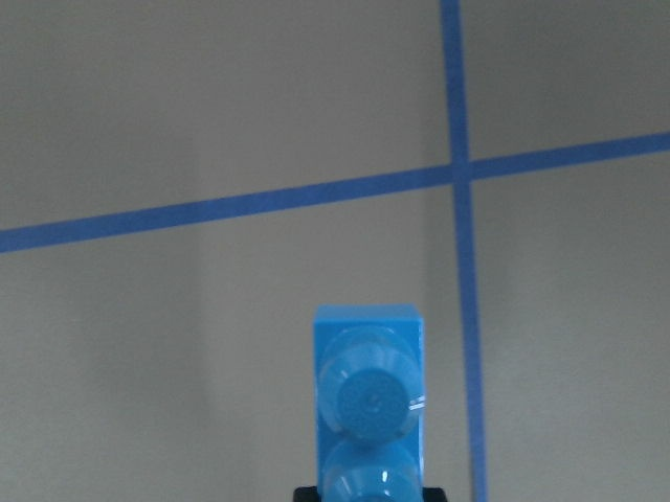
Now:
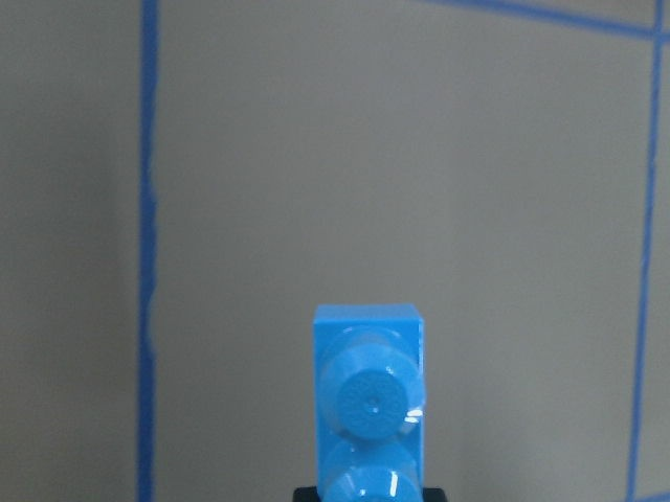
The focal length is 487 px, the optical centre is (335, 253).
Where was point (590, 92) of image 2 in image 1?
out of view
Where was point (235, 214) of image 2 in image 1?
out of view
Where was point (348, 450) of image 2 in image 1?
moved
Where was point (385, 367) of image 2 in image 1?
moved
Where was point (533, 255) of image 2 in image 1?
out of view
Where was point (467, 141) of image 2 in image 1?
out of view
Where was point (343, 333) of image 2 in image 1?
moved
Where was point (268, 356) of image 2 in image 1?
out of view
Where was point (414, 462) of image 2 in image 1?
moved
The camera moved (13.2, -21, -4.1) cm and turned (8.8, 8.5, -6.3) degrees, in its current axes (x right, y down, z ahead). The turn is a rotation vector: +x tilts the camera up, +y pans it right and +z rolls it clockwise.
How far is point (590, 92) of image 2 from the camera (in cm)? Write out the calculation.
In image 1: out of view, so can't triangulate
Depth ≈ 38.7 cm
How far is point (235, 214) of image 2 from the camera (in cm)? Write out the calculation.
In image 1: out of view, so can't triangulate
Depth ≈ 30.6 cm
